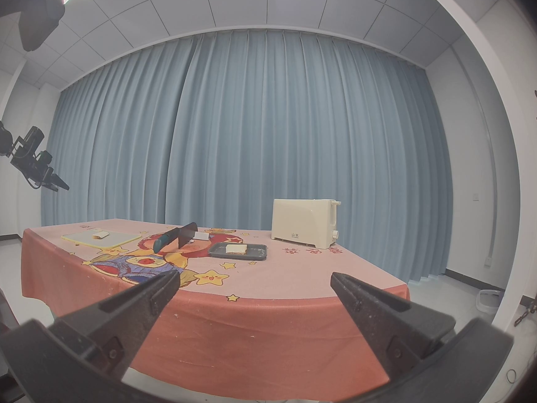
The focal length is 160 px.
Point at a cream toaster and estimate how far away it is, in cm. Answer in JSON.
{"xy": [309, 222], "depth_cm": 51.5}
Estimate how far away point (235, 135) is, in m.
1.320
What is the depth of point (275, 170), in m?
1.304
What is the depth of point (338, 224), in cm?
128.3
